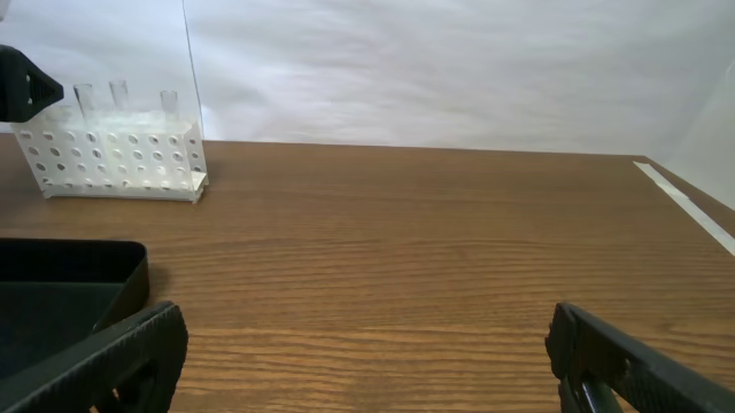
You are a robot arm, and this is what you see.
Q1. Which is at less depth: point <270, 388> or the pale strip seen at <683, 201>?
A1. point <270, 388>

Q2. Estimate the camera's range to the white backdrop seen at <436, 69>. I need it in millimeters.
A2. ~574 millimeters

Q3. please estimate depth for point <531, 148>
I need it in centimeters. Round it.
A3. ~66 centimeters

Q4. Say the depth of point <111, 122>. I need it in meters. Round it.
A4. ~0.41 meters

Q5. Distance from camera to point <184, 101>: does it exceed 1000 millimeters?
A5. no

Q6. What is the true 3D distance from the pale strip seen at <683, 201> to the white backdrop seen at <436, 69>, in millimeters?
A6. ~414 millimeters

